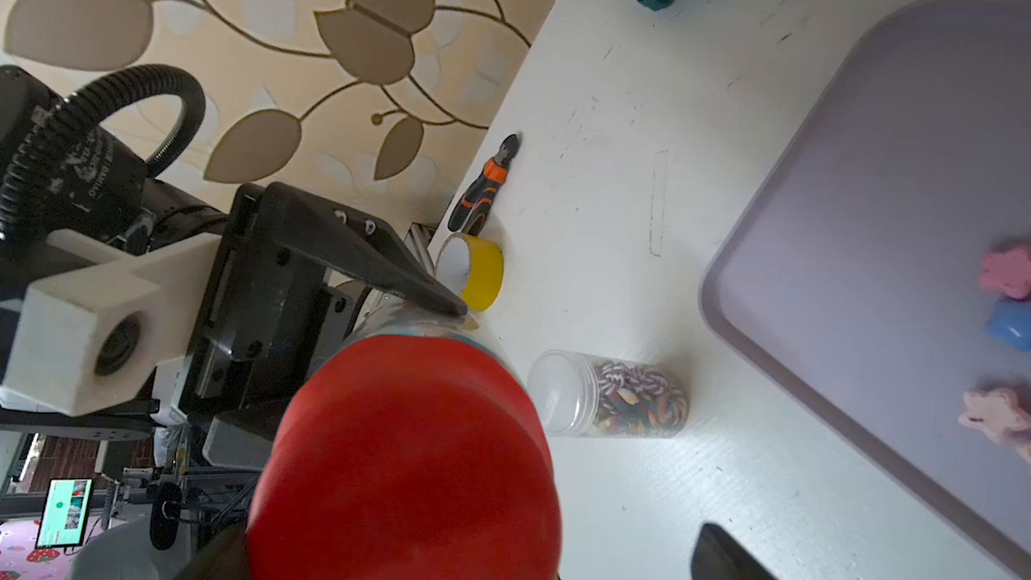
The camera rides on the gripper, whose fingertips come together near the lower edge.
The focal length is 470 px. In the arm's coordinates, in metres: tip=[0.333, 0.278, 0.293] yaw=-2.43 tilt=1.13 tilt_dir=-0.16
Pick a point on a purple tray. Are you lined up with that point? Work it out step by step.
Purple tray: at (900, 172)
Going straight down, the gripper lands at: (463, 557)
Error right in the image ≈ 0.041 m
Error up in the image ≈ 0.164 m
Image right, in the arm's axes = (cos(yaw), sin(yaw)) = (cos(-2.43), sin(-2.43)) = (-0.757, -0.653)
Image up, in the arm's axes = (-sin(yaw), cos(yaw)) = (0.653, -0.757)
Move = error right × image right + error up × image up = 0.041 × (-0.757, -0.653) + 0.164 × (0.653, -0.757) = (0.076, -0.151) m
New position = tip + move = (0.333, 0.278) + (0.076, -0.151) = (0.409, 0.127) m
Length of the move = √(0.076² + (-0.151)²) = 0.169 m
Lined up (within 0.02 m)? 0.169 ≥ 0.02, so no
